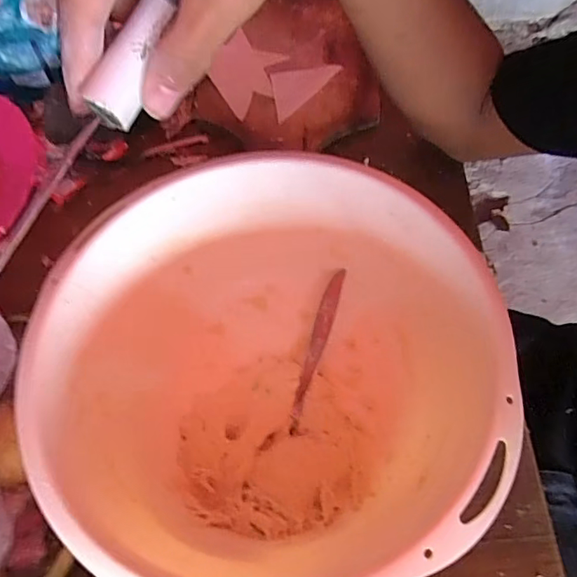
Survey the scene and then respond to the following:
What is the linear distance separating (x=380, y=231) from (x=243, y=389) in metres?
0.136

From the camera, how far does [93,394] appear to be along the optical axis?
291mm

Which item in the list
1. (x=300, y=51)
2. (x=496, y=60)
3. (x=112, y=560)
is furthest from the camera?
(x=300, y=51)

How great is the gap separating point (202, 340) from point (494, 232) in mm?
1109

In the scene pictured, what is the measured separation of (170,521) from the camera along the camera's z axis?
271 mm

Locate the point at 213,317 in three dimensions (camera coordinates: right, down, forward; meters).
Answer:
(-0.054, 0.021, 0.370)

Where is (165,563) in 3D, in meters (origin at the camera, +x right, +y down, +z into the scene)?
(-0.053, 0.121, 0.223)

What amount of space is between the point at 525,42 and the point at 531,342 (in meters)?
1.645

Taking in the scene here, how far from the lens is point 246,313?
0.375m

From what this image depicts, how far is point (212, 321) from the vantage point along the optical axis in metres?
0.370

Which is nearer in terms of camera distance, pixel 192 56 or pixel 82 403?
pixel 192 56

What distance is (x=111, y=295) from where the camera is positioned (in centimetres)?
31.1

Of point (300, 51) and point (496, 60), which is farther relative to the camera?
point (300, 51)

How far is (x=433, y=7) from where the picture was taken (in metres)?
0.276

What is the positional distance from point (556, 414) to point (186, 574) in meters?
0.358

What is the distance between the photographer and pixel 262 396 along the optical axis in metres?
0.327

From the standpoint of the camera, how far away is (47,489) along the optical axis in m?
0.232

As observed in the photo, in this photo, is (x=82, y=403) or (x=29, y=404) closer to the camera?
(x=29, y=404)

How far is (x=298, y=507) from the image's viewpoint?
0.296m

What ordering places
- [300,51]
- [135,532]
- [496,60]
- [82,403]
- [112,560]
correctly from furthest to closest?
[300,51], [496,60], [82,403], [135,532], [112,560]

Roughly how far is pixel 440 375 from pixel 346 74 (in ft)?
1.001

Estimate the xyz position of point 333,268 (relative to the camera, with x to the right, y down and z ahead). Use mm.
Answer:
(34, -14, 365)

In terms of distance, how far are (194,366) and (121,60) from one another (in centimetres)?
20.5
